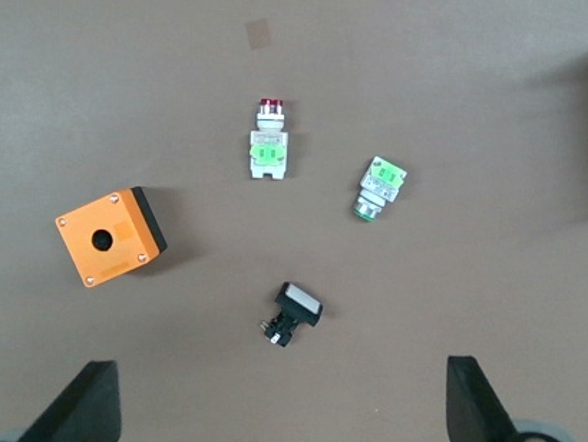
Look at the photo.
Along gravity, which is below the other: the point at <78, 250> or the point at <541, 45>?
The point at <541, 45>
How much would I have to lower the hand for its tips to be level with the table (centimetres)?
Approx. 44.3 centimeters
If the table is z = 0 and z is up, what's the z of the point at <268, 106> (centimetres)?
Approx. 2.1 centimeters
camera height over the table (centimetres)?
Approx. 60.3 centimeters
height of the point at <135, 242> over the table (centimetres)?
Approx. 6.4 centimeters
